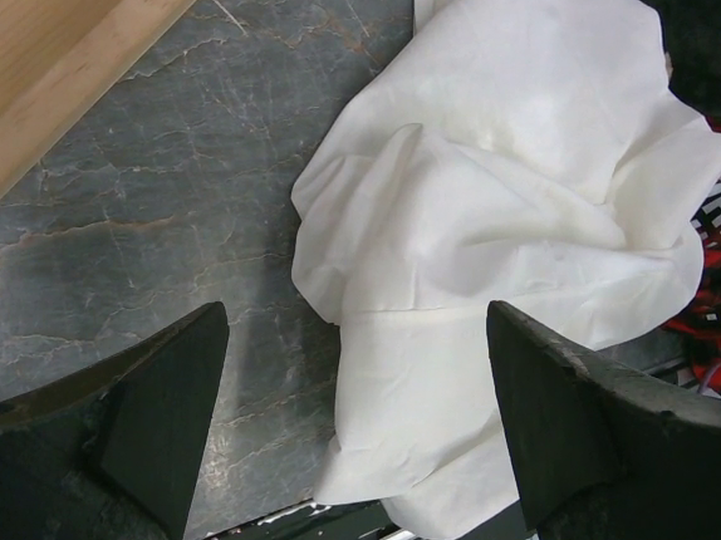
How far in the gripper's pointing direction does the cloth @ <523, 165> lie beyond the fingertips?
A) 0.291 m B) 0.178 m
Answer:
B
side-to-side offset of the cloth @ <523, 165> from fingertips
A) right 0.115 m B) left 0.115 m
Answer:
A
